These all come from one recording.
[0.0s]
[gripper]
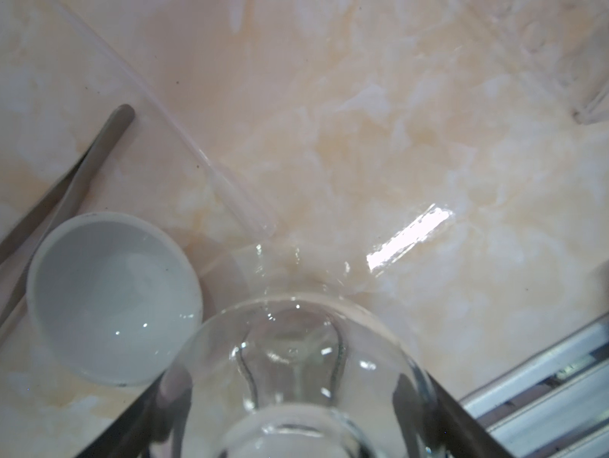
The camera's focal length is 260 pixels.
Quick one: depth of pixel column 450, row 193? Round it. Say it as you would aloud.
eleven centimetres
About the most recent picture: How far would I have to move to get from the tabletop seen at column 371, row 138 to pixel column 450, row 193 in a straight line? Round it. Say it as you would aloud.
four centimetres
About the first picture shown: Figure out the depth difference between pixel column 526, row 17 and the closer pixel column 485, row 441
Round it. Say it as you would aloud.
four centimetres
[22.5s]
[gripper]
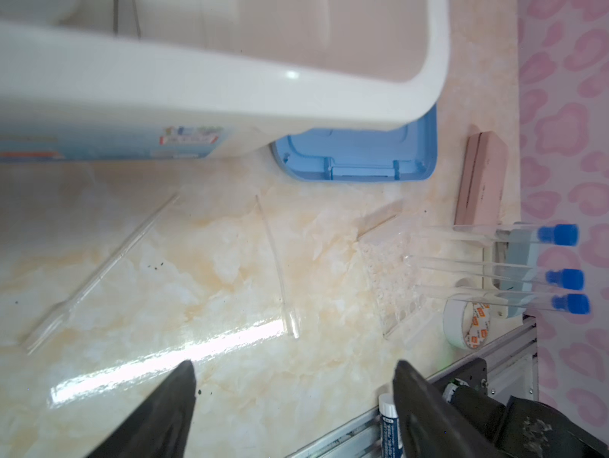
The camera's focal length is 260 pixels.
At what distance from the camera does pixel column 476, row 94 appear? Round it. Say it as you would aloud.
forty-four centimetres
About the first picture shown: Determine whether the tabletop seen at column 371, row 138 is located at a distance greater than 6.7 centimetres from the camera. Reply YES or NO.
YES
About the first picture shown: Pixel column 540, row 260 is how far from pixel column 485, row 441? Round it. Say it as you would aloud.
nine centimetres
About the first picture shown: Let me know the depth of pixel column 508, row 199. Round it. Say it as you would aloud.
twelve centimetres
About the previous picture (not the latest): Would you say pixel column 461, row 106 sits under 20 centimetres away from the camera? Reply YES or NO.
YES
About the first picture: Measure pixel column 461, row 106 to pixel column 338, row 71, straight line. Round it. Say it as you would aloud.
five centimetres
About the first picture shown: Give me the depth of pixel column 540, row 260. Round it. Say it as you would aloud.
twelve centimetres
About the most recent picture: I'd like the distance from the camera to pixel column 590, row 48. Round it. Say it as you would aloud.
forty-eight centimetres
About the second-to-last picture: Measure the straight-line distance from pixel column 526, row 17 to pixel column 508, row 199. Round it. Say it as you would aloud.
seven centimetres
